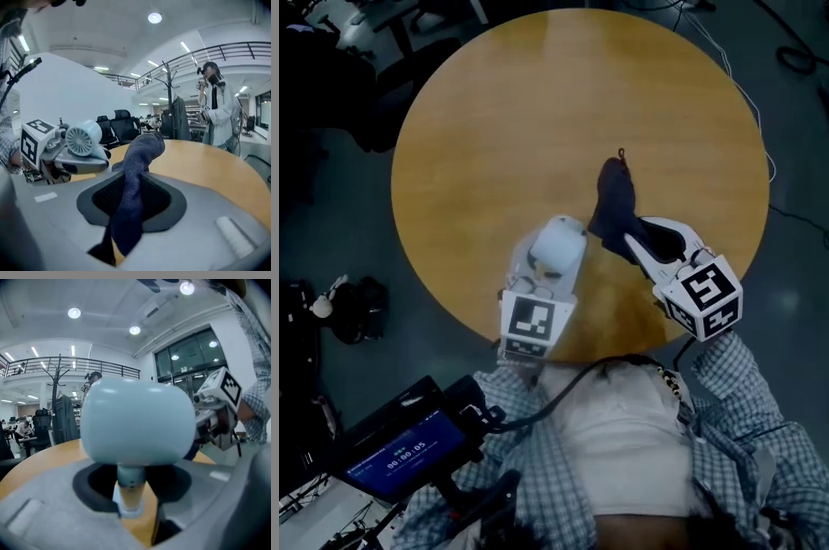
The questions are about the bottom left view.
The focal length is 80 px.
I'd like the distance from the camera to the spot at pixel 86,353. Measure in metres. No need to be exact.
3.47 m

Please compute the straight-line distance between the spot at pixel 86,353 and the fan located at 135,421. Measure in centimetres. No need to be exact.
573 cm

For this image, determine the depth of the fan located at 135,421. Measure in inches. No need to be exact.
2 in

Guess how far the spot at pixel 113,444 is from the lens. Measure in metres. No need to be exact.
0.05 m

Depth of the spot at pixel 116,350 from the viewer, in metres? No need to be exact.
3.61 m

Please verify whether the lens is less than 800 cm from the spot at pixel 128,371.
yep

